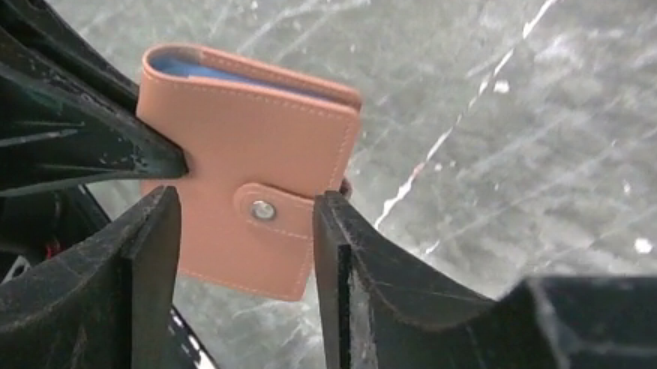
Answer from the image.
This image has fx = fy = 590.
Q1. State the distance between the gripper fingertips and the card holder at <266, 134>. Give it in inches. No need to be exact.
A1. ~2 inches

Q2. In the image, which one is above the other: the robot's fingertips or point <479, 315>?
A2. the robot's fingertips

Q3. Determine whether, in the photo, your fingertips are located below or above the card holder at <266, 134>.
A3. below

